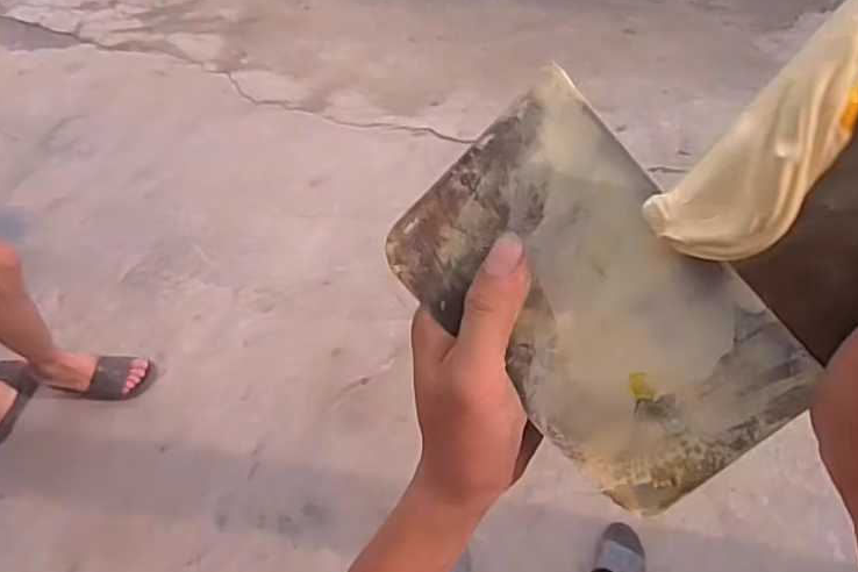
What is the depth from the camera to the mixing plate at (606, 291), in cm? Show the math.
Opposite edges: (464, 152), (733, 461)
True size across the view ≈ 17.0 cm
Size in pixels = sqrt((733 - 464)^2 + (461 - 152)^2) = 410 px
Focal length ≈ 690 px
Depth = focal length * true size / size in pixels = 690 * 17.0 / 410 = 28.6 cm
